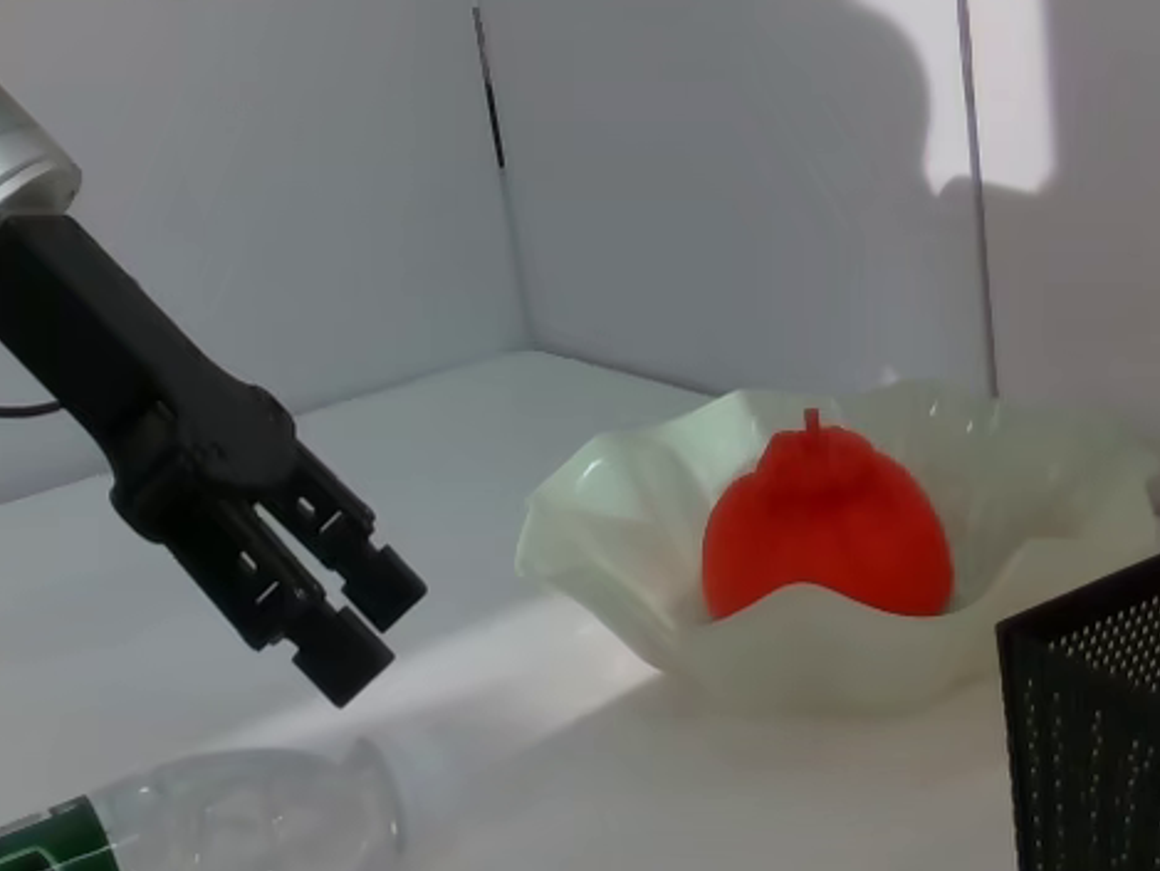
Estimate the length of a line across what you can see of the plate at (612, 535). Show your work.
True span ≈ 20.8 cm
Edges: (520, 568), (1155, 533)
Span in the image = sqrt((1155 - 520)^2 + (568 - 533)^2) = 636 px
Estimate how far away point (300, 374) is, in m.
0.95
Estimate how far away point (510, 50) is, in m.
0.92
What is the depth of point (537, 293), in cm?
97.8
